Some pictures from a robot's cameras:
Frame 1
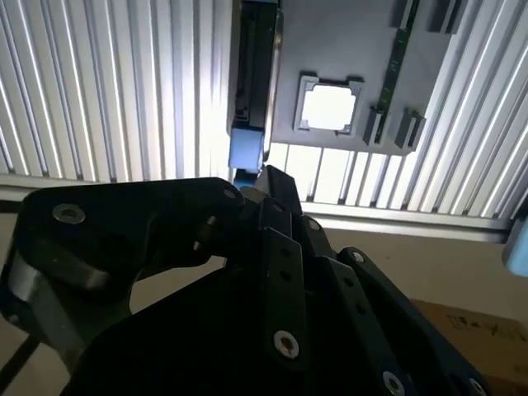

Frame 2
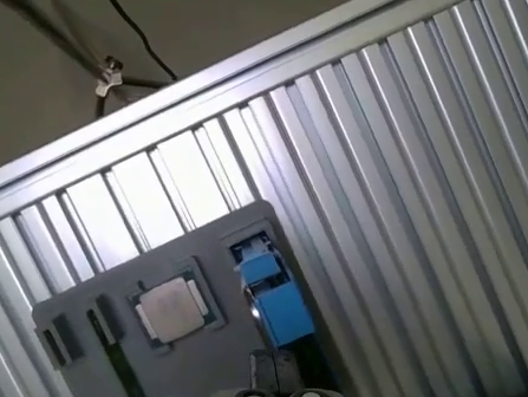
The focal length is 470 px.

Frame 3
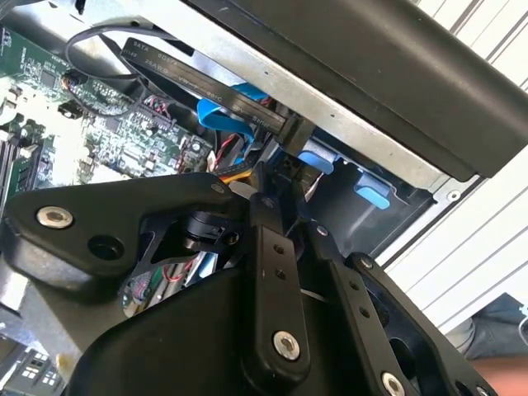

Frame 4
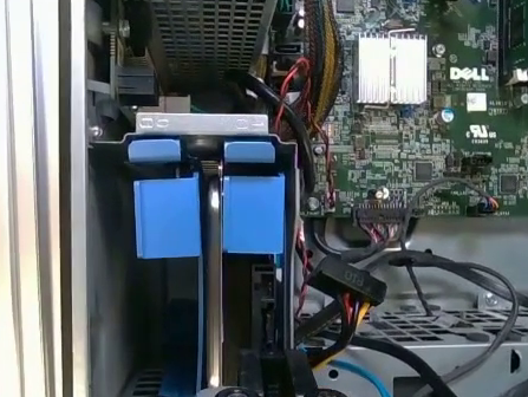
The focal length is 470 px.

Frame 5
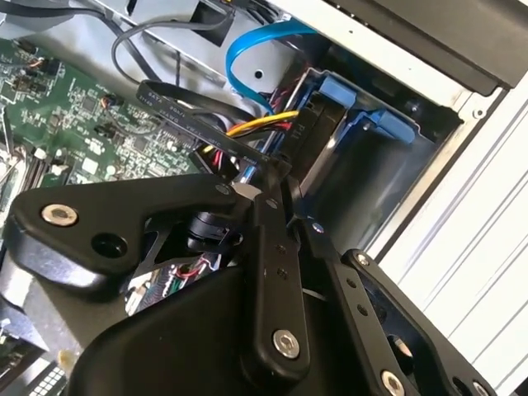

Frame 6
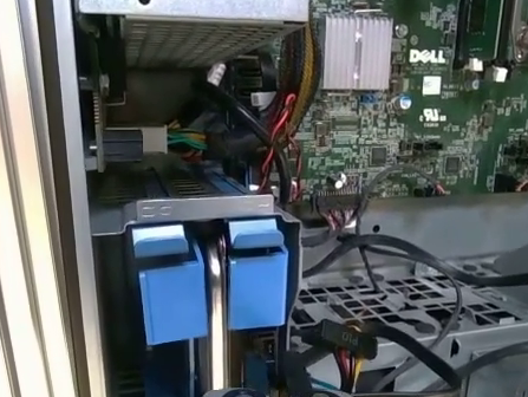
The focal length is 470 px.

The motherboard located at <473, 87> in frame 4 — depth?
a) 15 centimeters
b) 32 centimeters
b)
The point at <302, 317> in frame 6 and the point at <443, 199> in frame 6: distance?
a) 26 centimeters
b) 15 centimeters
b)
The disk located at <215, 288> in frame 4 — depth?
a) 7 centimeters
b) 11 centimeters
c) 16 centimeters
c)
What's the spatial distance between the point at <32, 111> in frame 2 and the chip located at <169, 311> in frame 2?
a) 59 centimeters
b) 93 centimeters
b)
